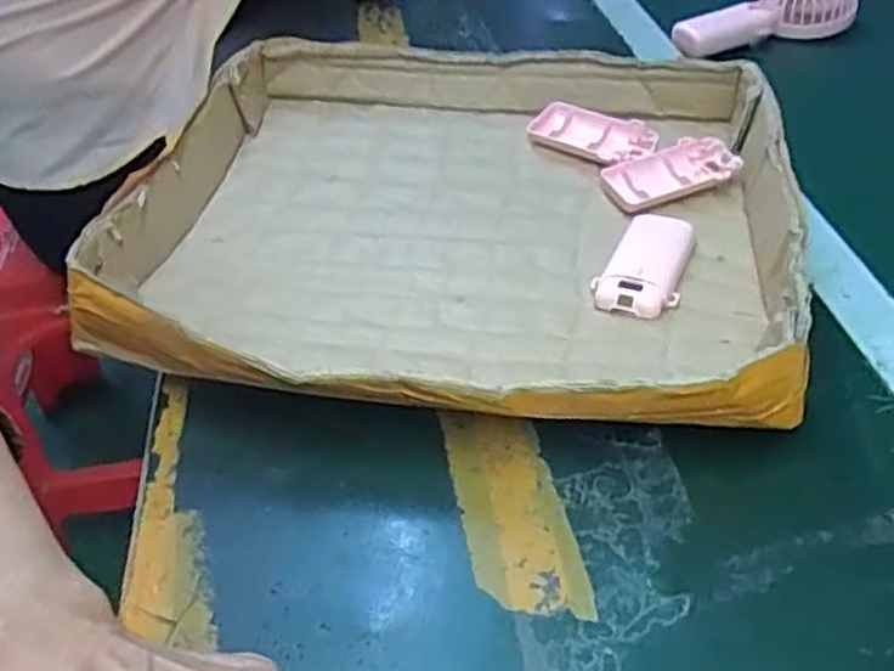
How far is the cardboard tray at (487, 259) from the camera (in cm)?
55.7
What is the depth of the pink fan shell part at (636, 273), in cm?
52.9
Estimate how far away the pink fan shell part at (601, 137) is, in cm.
64.5
